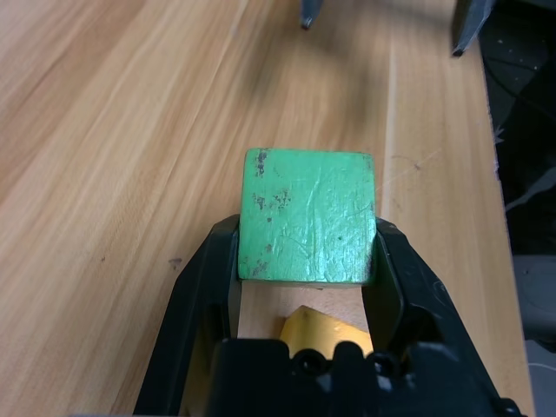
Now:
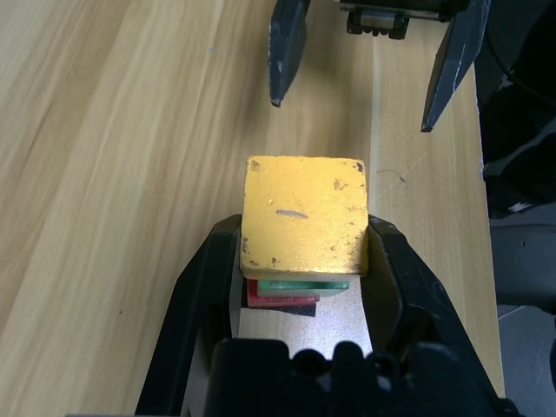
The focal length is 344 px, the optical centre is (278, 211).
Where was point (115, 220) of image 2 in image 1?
[111, 164]
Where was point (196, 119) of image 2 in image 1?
[212, 85]
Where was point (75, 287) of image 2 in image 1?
[53, 224]
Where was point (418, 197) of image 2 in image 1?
[433, 185]
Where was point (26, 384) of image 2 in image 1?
out of view
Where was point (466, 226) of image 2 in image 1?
[482, 219]
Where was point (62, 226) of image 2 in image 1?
[51, 162]
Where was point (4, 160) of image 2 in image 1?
[2, 92]
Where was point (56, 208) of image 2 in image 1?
[48, 144]
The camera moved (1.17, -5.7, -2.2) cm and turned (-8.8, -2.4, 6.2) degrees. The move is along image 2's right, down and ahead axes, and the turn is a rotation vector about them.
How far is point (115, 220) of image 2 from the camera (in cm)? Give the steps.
Same point in image 1: (111, 164)
Lens distortion: small
With the camera's turn undone = (111, 164) rotated by (8.8, 2.4, -6.2) degrees = (117, 128)
Disparity in y = 128 − 220 = -92 px
Pixels from centre = 128 − 211 = -83 px
Depth = (focal length × move down − pixels from centre × move ahead) ÷ disparity = (344 × (-5.7) − (-83) × (-2.2)) ÷ (-92) = (-1960.8 − 182.6) ÷ (-92) = -2143.4 ÷ (-92) = 23.3 cm
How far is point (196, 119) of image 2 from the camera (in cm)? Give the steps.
Same point in image 1: (212, 85)
Lens distortion: small
With the camera's turn undone = (212, 85) rotated by (8.8, 2.4, -6.2) degrees = (206, 30)
Disparity in y = 30 − 119 = -89 px
Pixels from centre = 30 − 211 = -181 px
Depth = (focal length × move down − pixels from centre × move ahead) ÷ disparity = (344 × (-5.7) − (-181) × (-2.2)) ÷ (-89) = (-1960.8 − 398.2) ÷ (-89) = -2359 ÷ (-89) = 26.5 cm
